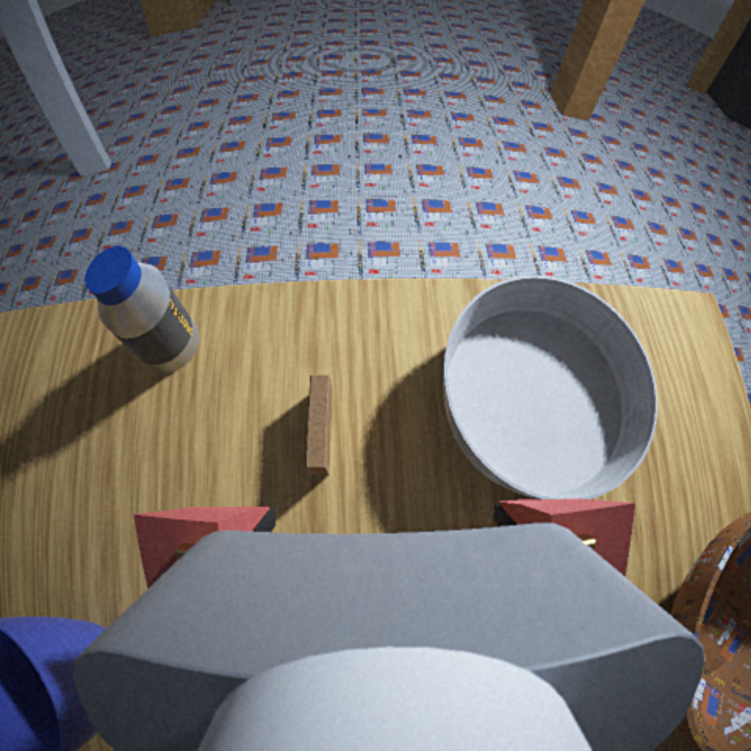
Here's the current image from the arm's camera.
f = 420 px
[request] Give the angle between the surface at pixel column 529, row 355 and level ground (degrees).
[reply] Approximately 0 degrees
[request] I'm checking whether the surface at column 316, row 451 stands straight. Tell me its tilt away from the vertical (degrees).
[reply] Approximately 89 degrees
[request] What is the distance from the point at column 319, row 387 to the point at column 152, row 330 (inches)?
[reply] Approximately 4.0 in
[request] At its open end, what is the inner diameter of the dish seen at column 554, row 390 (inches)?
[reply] Approximately 5.5 in
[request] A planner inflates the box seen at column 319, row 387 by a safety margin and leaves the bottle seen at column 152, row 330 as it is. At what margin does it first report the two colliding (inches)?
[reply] Approximately 3.5 in
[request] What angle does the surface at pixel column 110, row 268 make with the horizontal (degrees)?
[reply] Approximately 0 degrees
